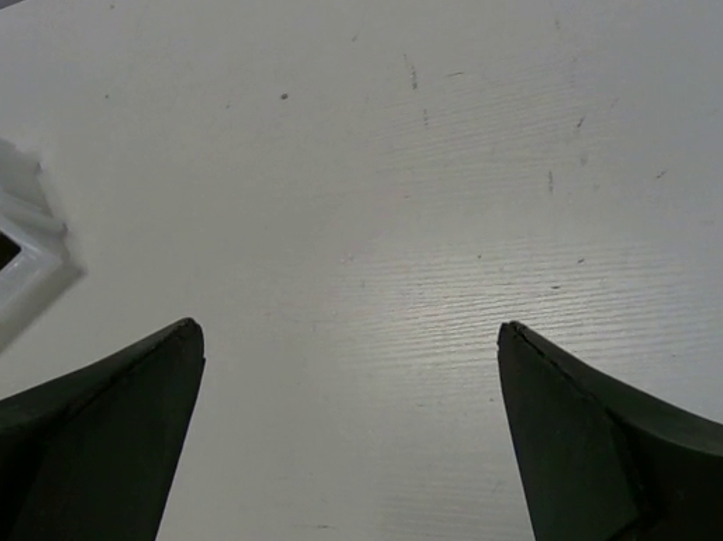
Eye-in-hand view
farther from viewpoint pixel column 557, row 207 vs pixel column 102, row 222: pixel column 102, row 222
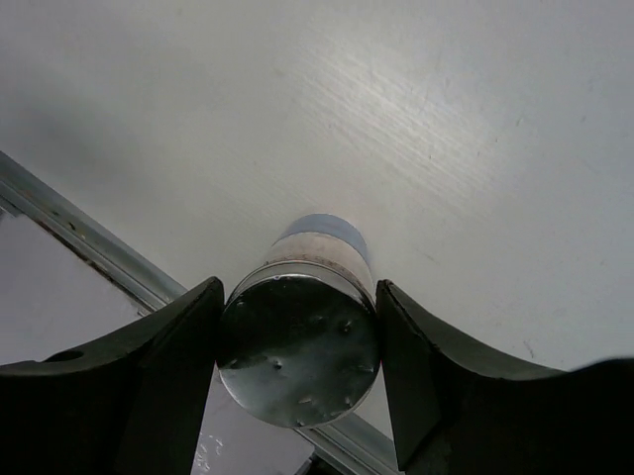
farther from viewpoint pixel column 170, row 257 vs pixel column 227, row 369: pixel column 170, row 257
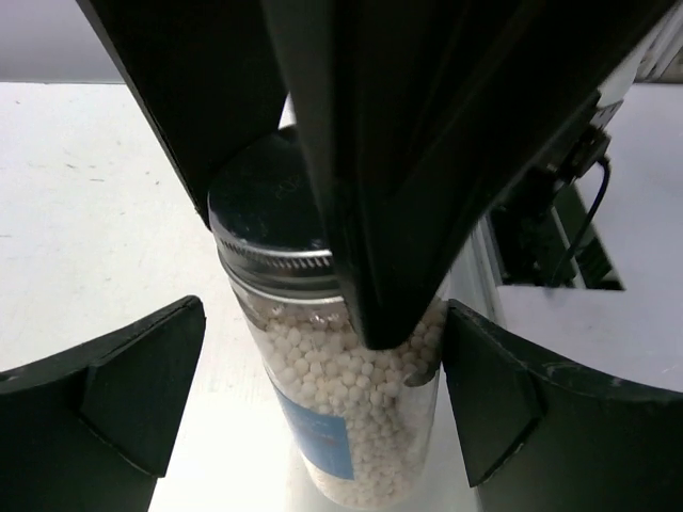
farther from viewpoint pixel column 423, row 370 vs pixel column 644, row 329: pixel column 644, row 329
